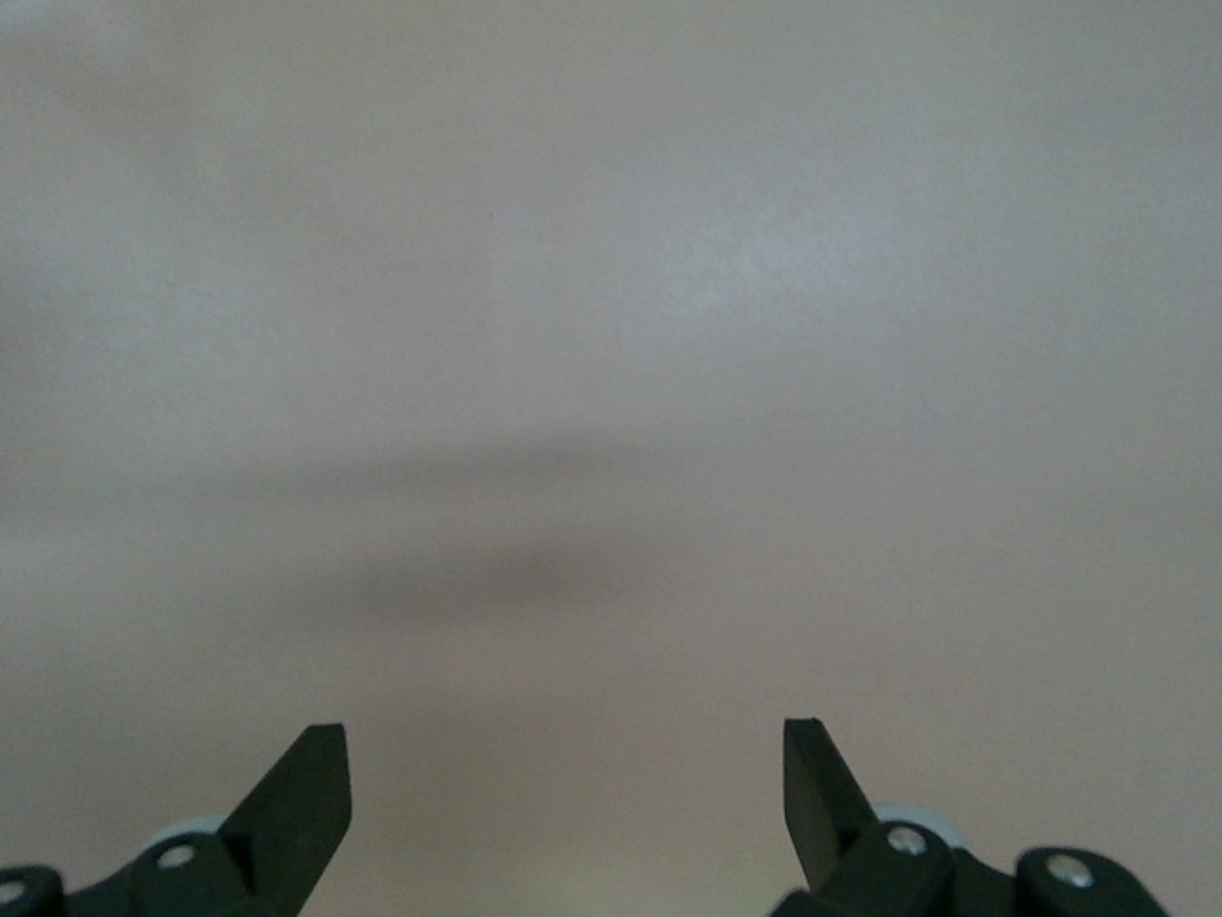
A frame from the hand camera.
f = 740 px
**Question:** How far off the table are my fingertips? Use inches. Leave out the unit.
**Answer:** 17.2

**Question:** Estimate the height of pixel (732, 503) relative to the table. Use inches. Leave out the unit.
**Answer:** 0.0

